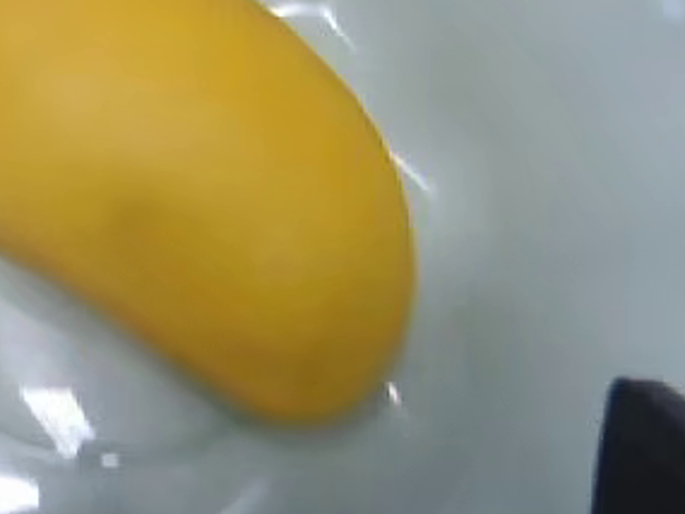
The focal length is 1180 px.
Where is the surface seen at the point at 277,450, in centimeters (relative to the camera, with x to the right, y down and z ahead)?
(-1.2, 3.6, 22.2)

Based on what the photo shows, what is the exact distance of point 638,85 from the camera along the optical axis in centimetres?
19.9

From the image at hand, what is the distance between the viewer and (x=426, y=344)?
0.740ft

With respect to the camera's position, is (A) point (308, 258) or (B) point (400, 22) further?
(B) point (400, 22)

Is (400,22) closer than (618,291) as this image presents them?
No

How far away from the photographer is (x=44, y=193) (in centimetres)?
18.0

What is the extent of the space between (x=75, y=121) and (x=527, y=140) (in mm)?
82

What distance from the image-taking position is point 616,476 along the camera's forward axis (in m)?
0.118

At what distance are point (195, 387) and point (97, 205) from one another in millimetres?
55

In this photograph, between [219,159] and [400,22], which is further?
[400,22]

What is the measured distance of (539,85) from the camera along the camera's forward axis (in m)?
0.210

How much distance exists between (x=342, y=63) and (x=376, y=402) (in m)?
0.067

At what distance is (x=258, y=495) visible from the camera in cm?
21.9

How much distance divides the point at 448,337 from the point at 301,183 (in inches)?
2.05

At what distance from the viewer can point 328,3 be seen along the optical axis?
0.762ft

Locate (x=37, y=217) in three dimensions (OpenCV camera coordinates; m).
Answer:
(-0.048, -0.006, 0.182)

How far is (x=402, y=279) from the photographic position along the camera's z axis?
0.656 ft

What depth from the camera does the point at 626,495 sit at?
115 millimetres

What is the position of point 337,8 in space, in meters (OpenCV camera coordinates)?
(-0.001, -0.049, 0.232)

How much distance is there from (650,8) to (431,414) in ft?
0.266

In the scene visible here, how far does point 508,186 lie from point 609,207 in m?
0.021
